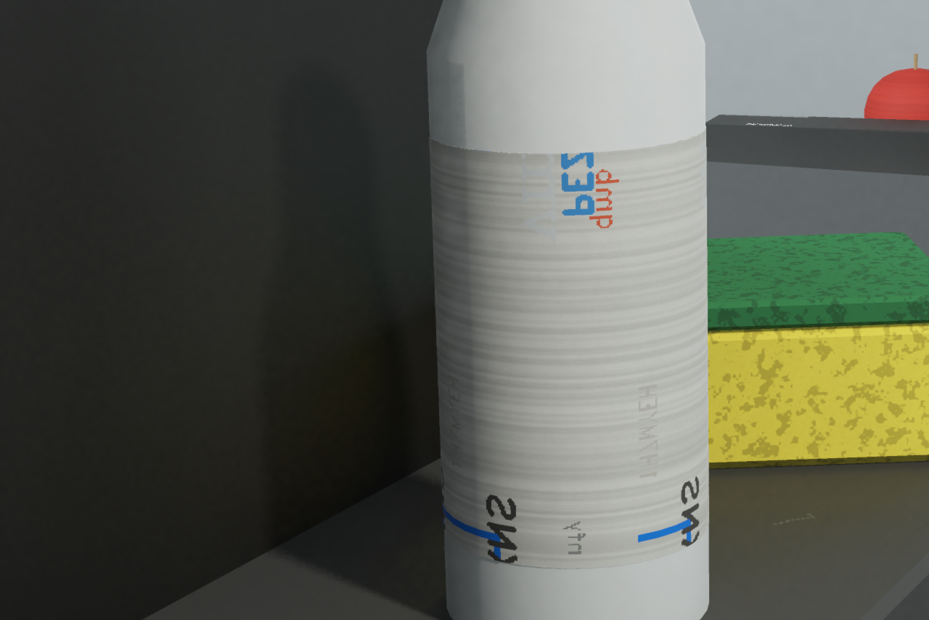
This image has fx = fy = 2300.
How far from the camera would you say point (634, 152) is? It's roughly 37.3cm from the lens.
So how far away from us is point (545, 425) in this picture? The depth is 38.3cm.
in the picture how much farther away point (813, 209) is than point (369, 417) I'd say 27.2cm.
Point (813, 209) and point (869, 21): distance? I get 325.2cm.
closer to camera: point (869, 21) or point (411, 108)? I'd say point (411, 108).
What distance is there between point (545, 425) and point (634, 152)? Just about 4.8cm.
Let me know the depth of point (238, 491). About 43.5cm from the camera.
